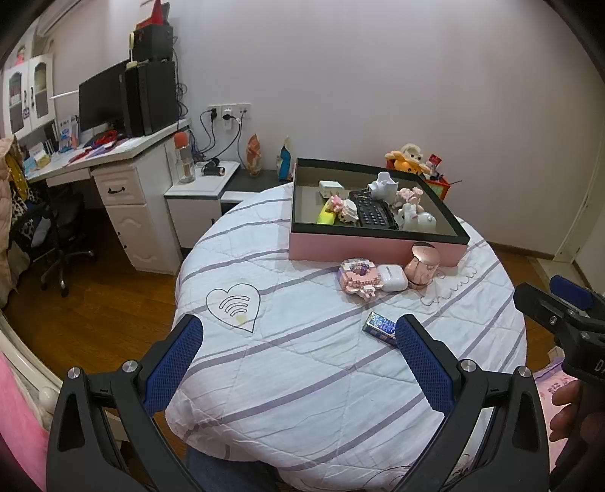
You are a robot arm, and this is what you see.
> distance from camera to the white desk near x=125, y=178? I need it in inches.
29.9 inches from the camera.
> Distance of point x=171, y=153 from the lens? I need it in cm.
Point x=171, y=153 sits about 95.8 centimetres away.
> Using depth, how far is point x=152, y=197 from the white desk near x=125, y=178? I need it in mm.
roughly 170 millimetres
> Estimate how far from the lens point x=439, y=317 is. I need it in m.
I'd estimate 0.254 metres.
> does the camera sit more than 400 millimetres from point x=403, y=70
yes
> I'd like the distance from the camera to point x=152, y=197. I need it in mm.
Estimated at 901 millimetres.
